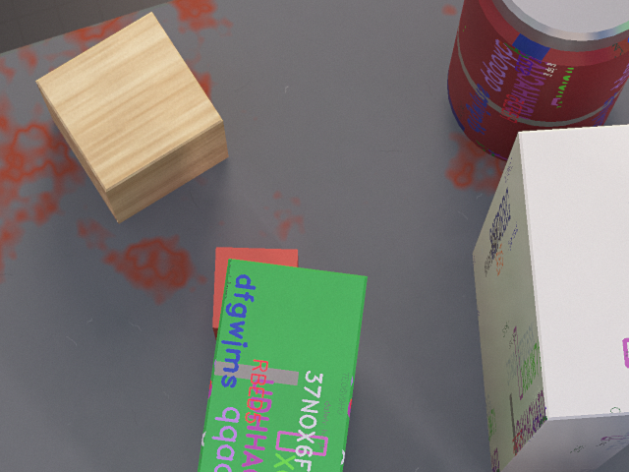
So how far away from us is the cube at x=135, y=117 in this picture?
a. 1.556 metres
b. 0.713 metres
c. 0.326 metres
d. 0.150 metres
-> b
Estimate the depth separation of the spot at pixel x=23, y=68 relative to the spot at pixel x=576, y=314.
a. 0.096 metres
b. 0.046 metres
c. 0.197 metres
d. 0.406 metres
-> c
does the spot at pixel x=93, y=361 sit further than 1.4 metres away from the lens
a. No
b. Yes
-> a
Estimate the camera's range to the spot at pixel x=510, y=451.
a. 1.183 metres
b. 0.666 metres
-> b
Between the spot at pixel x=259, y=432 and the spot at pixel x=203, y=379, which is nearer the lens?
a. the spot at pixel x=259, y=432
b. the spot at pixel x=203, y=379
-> a
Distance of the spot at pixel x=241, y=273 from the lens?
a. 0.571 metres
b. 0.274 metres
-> a
